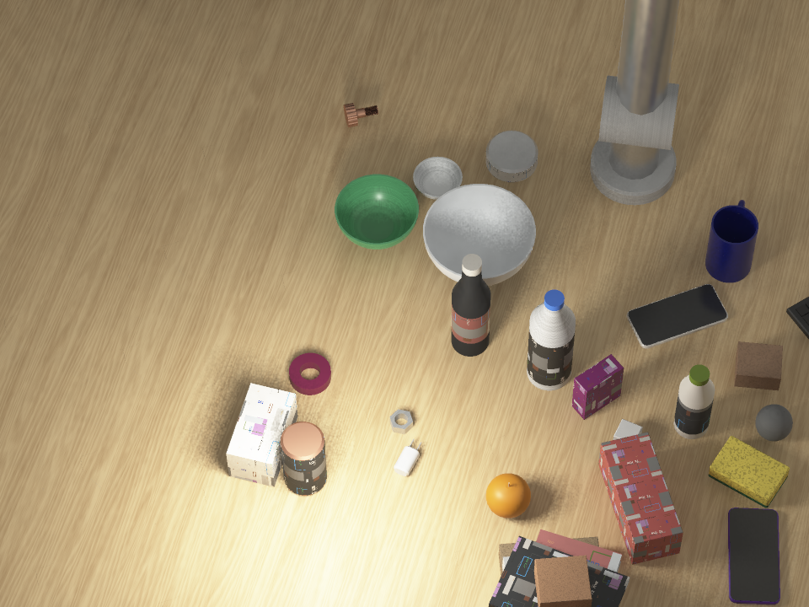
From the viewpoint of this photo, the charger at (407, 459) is 4.17 meters away.
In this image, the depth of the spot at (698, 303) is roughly 4.33 meters.
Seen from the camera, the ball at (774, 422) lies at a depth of 4.16 meters.
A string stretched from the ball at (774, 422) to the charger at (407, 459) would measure 0.56 meters.
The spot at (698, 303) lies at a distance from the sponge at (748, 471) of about 0.32 meters.
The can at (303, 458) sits 4.06 meters from the camera.
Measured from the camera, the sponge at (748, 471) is 4.15 meters away.
